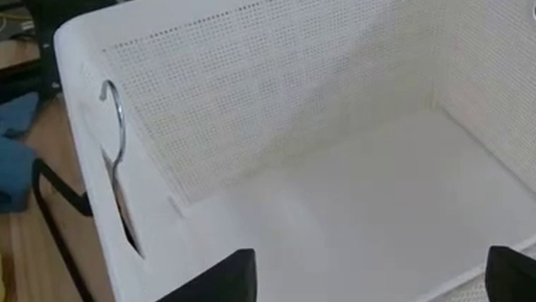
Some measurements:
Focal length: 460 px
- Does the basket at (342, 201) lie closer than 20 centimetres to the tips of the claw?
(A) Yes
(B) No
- B
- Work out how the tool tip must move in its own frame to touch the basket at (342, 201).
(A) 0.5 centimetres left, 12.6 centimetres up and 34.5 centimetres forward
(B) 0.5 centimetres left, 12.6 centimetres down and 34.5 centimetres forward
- B
